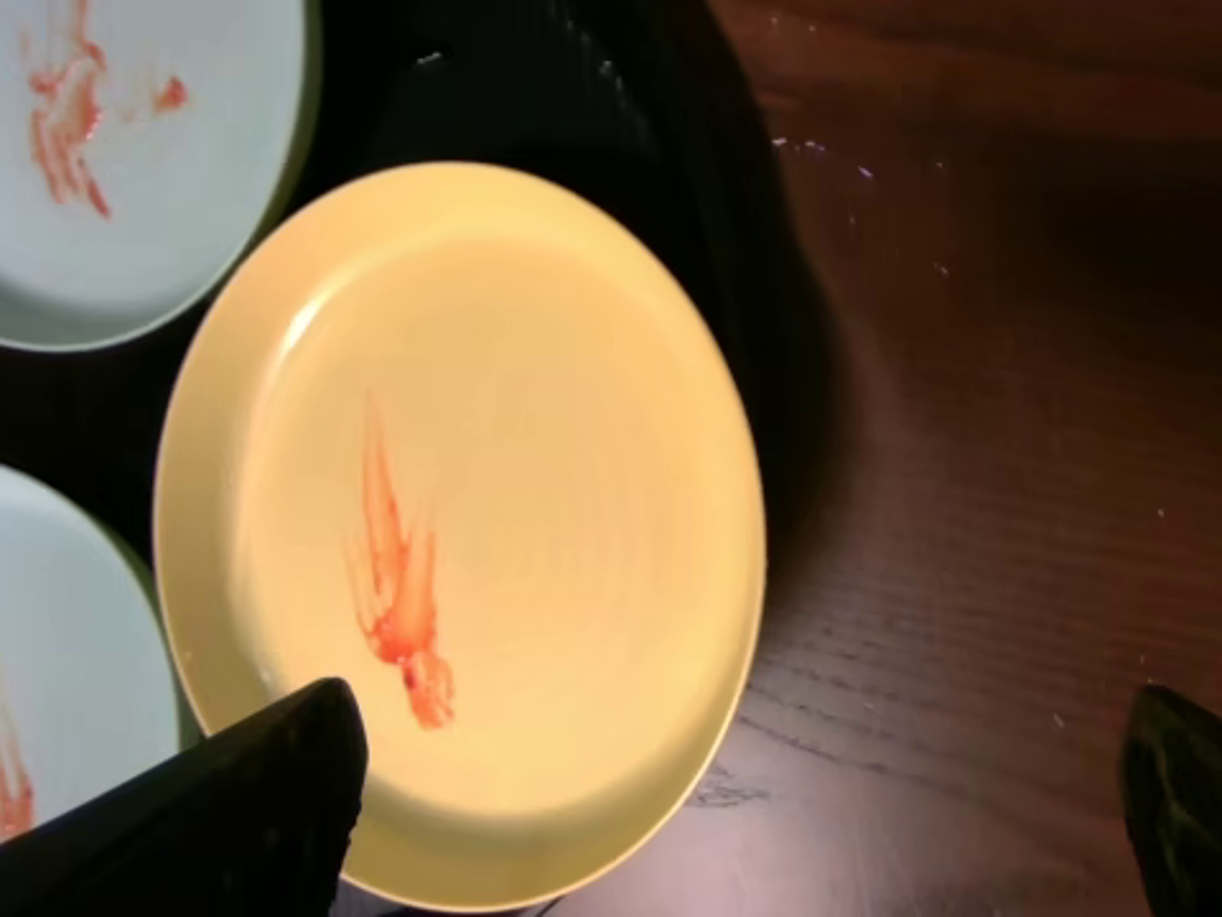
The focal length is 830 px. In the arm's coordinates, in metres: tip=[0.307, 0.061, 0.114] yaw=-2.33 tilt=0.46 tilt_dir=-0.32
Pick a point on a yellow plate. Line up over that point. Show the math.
Yellow plate: at (510, 485)
Going straight down, the gripper lands at: (831, 582)
Error right in the image ≈ -0.083 m
Error up in the image ≈ 0.025 m
Image right, in the arm's axes = (cos(yaw), sin(yaw)) = (cos(-2.33), sin(-2.33)) = (-0.688, -0.725)
Image up, in the arm's axes = (-sin(yaw), cos(yaw)) = (0.725, -0.688)
Move = error right × image right + error up × image up = -0.083 × (-0.688, -0.725) + 0.025 × (0.725, -0.688) = (0.075, 0.043) m
New position = tip + move = (0.307, 0.061) + (0.075, 0.043) = (0.382, 0.104) m
Length of the move = √(0.075² + 0.043²) = 0.086 m
Already lined up (within 0.02 m)? 0.086 ≥ 0.02, so no
